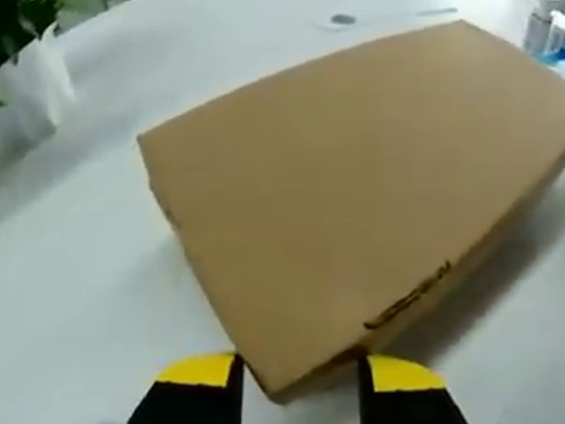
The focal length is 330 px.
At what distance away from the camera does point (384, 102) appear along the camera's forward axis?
0.526ft

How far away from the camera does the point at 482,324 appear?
179mm

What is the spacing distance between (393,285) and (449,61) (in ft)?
0.537

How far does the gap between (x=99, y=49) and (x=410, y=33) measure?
1.867 ft

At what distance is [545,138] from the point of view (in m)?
0.134

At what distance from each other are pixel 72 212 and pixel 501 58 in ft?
1.286

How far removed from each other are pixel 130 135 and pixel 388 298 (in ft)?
1.060

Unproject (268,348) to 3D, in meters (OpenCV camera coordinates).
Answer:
(-0.005, 0.043, 0.098)

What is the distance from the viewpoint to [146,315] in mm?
212

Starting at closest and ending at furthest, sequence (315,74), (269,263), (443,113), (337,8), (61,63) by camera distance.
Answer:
(269,263)
(443,113)
(315,74)
(61,63)
(337,8)

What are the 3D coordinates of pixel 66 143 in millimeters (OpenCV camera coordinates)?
(-272, -82, 343)

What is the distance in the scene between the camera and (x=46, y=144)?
349 mm

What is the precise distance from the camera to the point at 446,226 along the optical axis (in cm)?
11.4

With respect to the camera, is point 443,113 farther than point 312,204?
Yes

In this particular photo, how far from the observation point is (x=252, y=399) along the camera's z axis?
0.572ft

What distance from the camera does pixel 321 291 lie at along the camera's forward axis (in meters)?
0.106

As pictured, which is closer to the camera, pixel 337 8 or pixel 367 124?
pixel 367 124

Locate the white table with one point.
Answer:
(19, 263)

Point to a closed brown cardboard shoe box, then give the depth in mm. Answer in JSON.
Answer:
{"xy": [363, 185], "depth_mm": 130}
